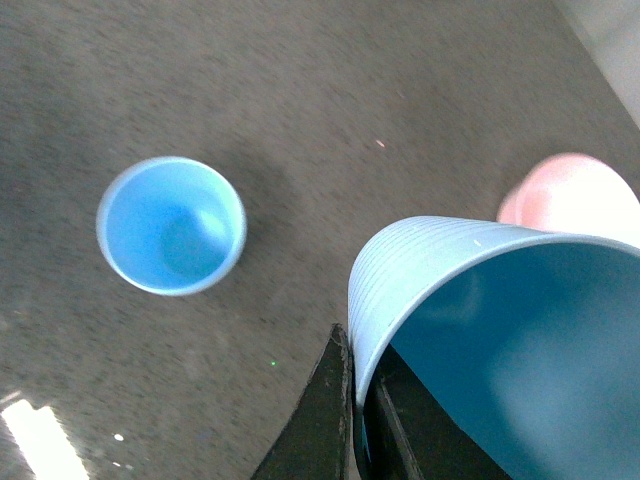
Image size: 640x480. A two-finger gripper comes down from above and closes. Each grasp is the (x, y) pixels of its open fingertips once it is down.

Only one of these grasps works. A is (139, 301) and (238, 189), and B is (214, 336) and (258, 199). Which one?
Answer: A

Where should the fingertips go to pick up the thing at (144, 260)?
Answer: [[113, 280], [238, 190]]

